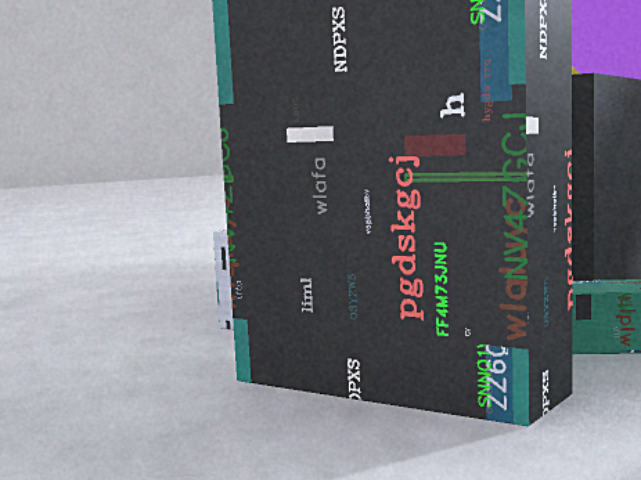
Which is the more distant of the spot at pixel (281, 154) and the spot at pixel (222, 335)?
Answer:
The spot at pixel (222, 335)
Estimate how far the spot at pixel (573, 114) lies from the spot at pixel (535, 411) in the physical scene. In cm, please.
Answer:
24.8 cm
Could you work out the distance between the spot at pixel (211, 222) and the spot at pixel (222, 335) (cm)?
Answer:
94.8 cm
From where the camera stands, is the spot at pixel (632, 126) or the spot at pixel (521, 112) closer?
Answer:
The spot at pixel (521, 112)
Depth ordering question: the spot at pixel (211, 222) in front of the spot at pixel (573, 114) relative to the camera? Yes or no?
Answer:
No
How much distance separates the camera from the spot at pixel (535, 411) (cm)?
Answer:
38.4 cm
